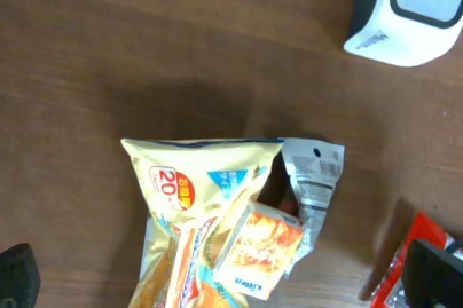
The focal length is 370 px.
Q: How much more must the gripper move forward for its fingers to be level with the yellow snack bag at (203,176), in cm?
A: 17.0 centimeters
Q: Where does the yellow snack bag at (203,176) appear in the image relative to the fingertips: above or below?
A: above
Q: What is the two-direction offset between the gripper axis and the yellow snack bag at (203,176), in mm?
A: left: 15 millimeters and down: 85 millimeters
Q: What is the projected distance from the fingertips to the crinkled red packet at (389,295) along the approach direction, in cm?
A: 19.9 centimeters
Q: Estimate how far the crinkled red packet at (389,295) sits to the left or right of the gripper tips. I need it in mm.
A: right: 172 millimeters
